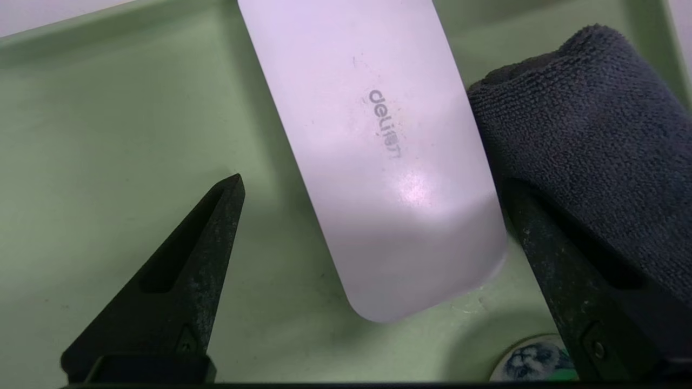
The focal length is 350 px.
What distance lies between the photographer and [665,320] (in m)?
0.07

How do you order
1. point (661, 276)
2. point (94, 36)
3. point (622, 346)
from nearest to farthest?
1. point (622, 346)
2. point (661, 276)
3. point (94, 36)

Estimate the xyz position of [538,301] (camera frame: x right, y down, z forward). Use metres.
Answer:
(0.085, 0.046, 0.153)

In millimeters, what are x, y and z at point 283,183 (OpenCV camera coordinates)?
(-25, -5, 140)

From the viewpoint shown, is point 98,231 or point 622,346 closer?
point 622,346

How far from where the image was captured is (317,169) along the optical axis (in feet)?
0.36

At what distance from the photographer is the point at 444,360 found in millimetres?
149

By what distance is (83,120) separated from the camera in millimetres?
131

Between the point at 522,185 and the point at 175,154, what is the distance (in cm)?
12.7

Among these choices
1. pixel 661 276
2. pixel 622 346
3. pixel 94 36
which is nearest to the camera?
pixel 622 346

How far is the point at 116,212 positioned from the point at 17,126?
4.7cm

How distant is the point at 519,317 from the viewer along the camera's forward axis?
15.2 cm

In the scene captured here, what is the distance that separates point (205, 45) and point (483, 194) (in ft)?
0.39

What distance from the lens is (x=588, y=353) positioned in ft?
0.26

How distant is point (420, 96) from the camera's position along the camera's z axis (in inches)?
4.43

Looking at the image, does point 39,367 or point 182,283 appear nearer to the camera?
point 182,283

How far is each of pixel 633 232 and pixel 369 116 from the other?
0.292 feet

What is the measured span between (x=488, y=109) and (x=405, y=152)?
1.19 inches

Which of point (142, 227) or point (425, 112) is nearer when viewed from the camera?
point (425, 112)

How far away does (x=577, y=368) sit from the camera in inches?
3.30

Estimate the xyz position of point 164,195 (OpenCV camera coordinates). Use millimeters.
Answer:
(-71, 0, 135)

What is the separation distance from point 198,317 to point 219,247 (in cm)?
2.2

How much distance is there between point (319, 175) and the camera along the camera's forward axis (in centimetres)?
11.1
